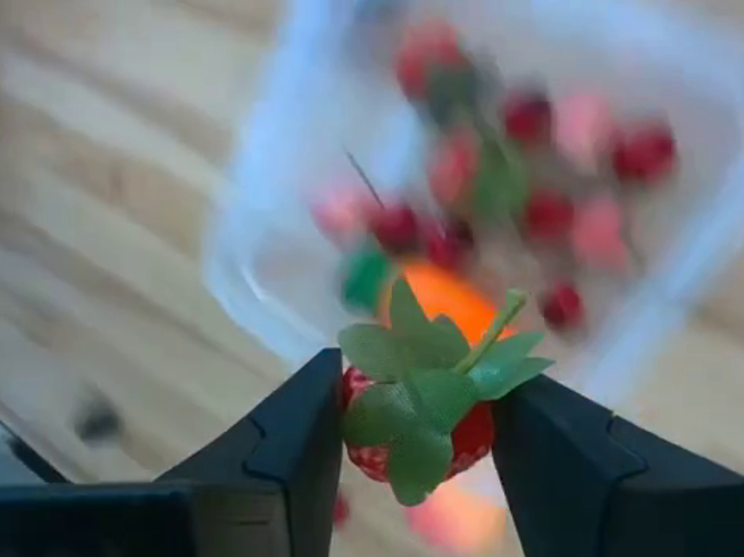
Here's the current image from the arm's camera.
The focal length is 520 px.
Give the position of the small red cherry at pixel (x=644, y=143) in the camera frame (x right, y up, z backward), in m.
(0.110, 0.058, -0.209)

